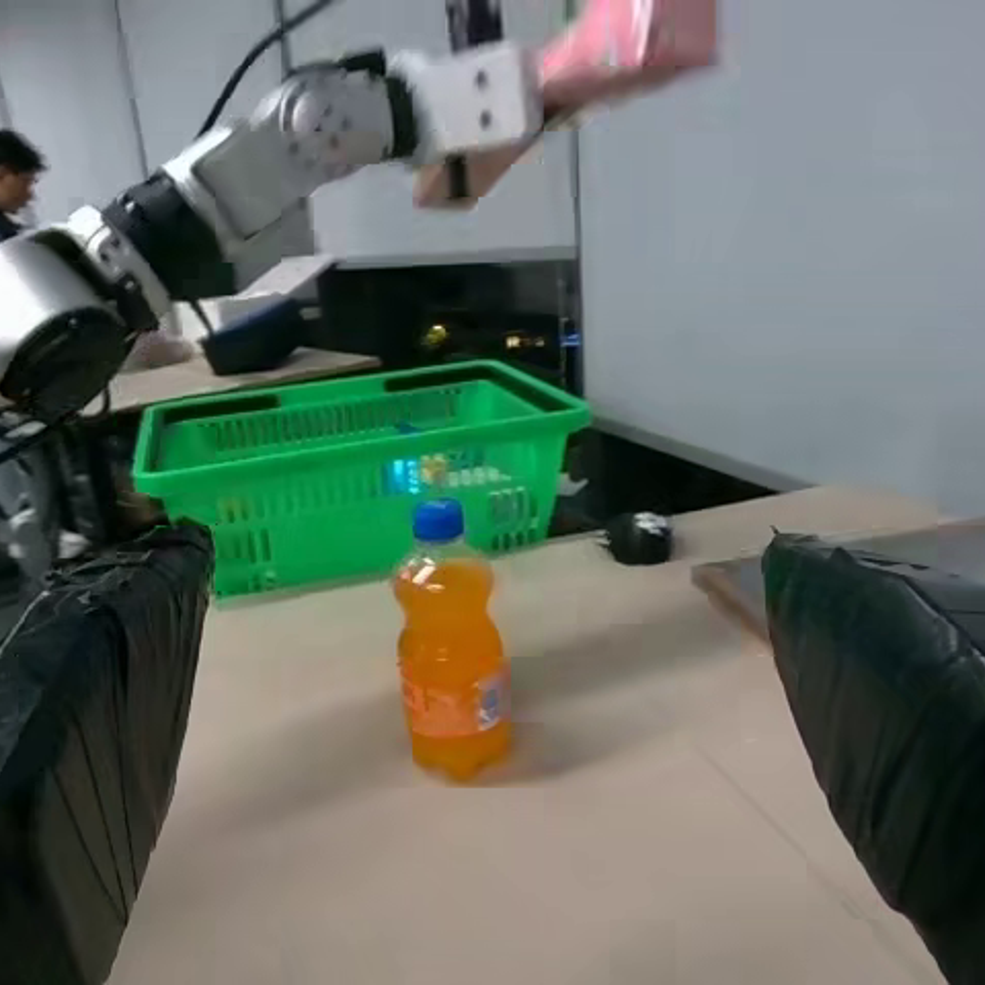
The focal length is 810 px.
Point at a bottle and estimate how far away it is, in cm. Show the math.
Position in the image: (450, 647)
Edge pixels: (437, 501), (465, 781)
Size in the image = sqrt((465 - 437)^2 + (781 - 501)^2) = 281 px
True size ≈ 14.9 cm
Depth = focal length * true size / size in the image = 810 * 14.9 / 281 = 43.0 cm
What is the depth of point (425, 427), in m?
0.90
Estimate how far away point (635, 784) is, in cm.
41.8
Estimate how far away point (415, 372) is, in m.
0.89
